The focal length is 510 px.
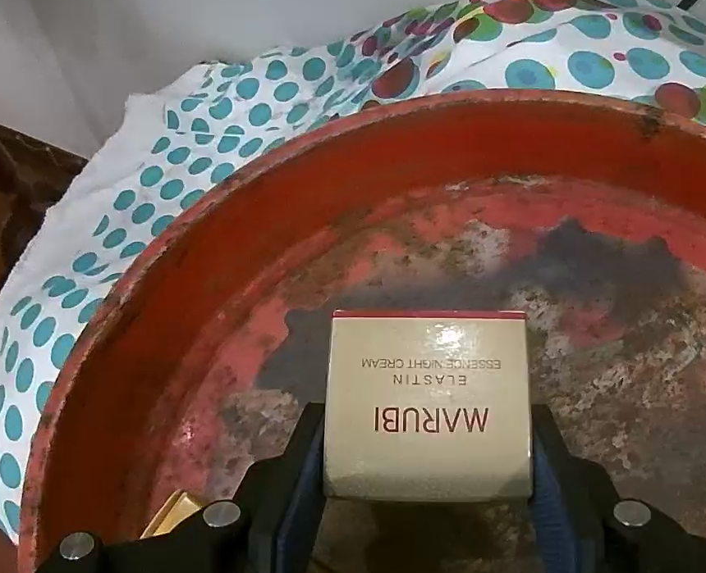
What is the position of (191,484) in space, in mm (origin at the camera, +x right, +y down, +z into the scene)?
(-54, 63, 149)

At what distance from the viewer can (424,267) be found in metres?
0.184

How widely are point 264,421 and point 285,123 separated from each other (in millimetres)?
333

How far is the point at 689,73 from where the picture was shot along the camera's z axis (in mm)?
207

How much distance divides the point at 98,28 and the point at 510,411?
2.554 ft

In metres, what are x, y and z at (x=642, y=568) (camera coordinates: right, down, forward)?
(0.040, 0.041, 0.056)

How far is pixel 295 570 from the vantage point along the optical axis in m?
0.077

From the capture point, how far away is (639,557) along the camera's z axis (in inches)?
2.29

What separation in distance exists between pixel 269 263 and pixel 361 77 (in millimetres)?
250

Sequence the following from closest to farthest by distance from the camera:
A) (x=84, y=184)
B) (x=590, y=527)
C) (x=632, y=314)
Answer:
(x=590, y=527)
(x=632, y=314)
(x=84, y=184)

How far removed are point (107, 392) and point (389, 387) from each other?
9.2 centimetres

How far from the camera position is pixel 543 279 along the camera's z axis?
0.577 feet

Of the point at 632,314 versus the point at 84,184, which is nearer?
the point at 632,314

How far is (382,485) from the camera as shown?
0.102m

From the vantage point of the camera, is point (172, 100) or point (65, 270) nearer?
point (65, 270)

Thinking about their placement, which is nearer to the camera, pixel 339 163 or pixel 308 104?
pixel 339 163

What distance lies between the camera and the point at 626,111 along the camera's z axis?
0.169m

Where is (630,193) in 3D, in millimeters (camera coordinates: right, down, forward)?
(116, -40, 189)

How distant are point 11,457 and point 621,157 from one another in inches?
15.97

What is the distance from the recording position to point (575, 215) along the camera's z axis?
18.9cm

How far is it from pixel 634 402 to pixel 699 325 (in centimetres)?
4.5

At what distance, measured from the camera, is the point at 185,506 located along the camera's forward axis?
0.106 meters

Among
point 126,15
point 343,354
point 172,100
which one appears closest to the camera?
point 343,354
